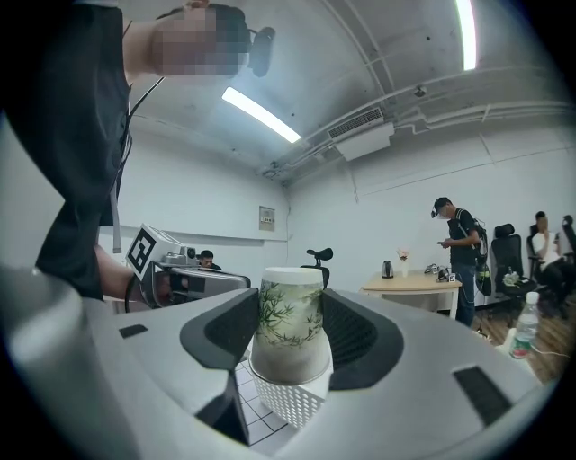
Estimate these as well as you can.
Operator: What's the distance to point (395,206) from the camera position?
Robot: around 1.970 metres
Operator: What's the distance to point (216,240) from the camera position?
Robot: around 2.333 metres
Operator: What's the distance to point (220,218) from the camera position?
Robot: around 2.394 metres
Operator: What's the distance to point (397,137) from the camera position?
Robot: around 1.952 metres
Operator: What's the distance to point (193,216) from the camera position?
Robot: around 2.034 metres
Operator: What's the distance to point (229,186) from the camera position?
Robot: around 2.606 metres
